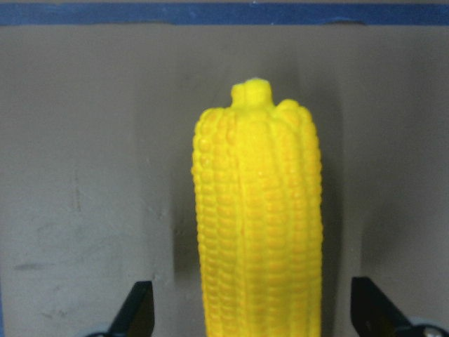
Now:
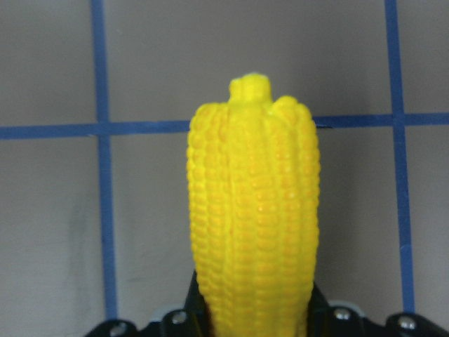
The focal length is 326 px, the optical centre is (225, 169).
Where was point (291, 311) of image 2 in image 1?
moved
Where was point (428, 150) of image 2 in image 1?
out of view
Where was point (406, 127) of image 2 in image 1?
out of view
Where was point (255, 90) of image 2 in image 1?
moved
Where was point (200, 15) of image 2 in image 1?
out of view
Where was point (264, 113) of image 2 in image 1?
moved
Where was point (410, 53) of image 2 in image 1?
out of view
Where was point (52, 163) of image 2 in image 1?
out of view
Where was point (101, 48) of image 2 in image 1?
out of view
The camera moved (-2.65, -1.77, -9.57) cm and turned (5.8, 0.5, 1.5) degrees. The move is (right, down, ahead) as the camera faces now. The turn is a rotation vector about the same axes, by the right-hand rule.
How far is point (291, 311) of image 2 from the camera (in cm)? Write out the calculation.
Same point in image 1: it moved, so can't triangulate
Depth: about 11.6 cm
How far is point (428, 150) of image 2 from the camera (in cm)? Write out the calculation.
Same point in image 1: out of view, so can't triangulate
Depth: about 25.6 cm
